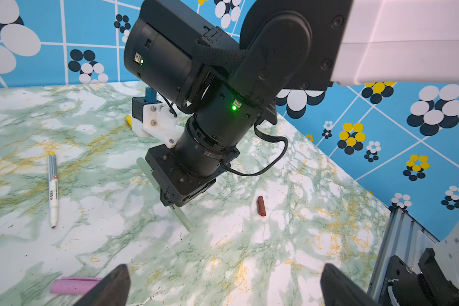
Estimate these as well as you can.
the pink cap at pixel (72,285) left or right of hand ... Left.
the pink cap at pixel (72,285) ahead of fingertips along the approach axis ... 84 mm.
